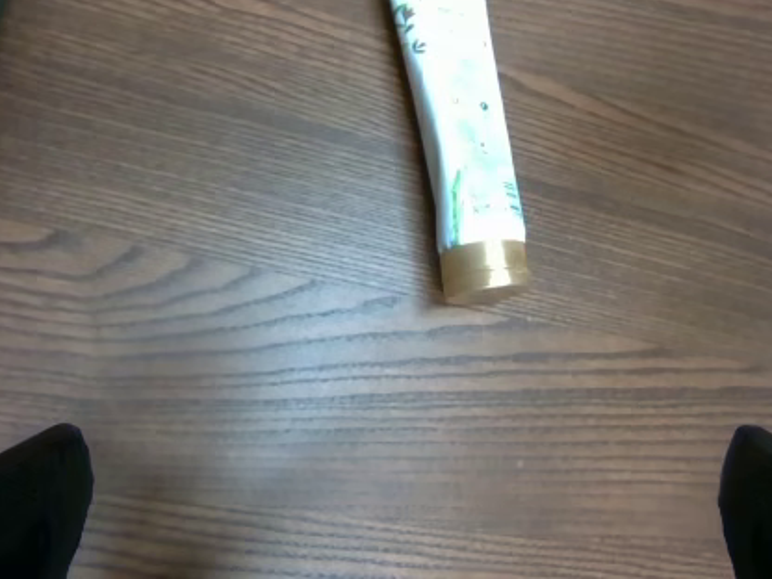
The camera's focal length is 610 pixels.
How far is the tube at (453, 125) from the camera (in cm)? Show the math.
Physical span ≈ 4.9 cm
Edges: (421, 131), (503, 116)
Apparent span = √((503 - 421)² + (131 - 116)²) = 83 px
Depth = focal length × physical span / apparent span = 610 × 4.9 / 83 = 36.0 cm
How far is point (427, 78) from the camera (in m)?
0.337
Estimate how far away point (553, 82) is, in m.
0.401
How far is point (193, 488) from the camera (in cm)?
29.7
